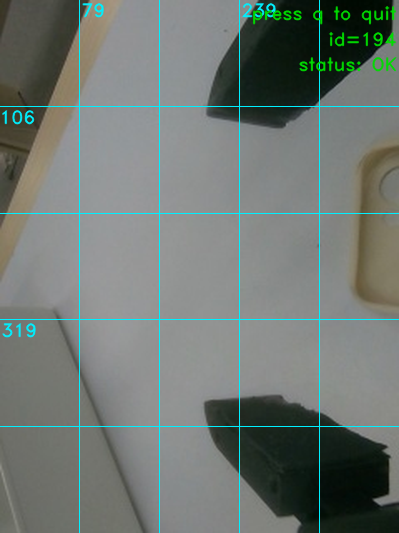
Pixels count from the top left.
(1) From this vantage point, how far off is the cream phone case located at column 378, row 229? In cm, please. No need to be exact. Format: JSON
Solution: {"estimate_cm": 18}
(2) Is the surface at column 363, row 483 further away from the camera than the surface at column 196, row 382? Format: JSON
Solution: {"estimate": false}
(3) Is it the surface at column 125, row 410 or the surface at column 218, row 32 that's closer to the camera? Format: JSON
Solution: {"estimate": "surface at column 218, row 32"}
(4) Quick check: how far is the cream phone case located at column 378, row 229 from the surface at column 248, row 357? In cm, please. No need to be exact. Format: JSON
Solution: {"estimate_cm": 11}
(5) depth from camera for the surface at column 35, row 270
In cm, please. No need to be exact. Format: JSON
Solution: {"estimate_cm": 41}
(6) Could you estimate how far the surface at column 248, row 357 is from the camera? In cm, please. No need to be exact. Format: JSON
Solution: {"estimate_cm": 23}
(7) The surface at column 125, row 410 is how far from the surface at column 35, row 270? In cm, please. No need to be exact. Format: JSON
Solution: {"estimate_cm": 20}
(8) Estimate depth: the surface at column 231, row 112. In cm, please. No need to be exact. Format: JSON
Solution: {"estimate_cm": 9}
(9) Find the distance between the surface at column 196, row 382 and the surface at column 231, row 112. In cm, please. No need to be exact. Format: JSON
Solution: {"estimate_cm": 20}
